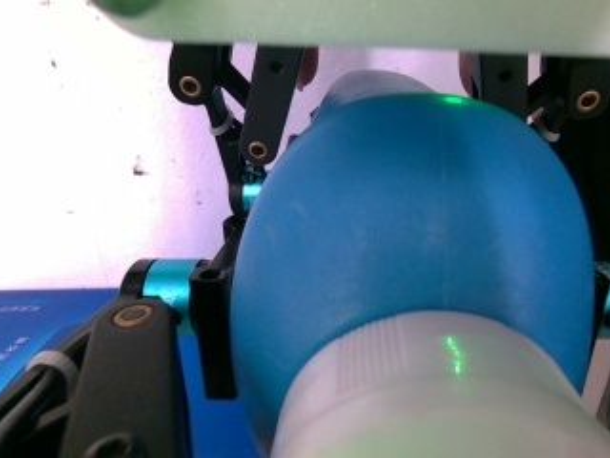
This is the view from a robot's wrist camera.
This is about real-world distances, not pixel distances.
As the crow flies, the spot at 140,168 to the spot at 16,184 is 8.3 cm.
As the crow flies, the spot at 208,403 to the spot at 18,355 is 12.2 cm.
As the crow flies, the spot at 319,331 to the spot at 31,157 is 28.8 cm.
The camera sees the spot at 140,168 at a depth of 27.9 cm.
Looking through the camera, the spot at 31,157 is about 28.0 cm away.
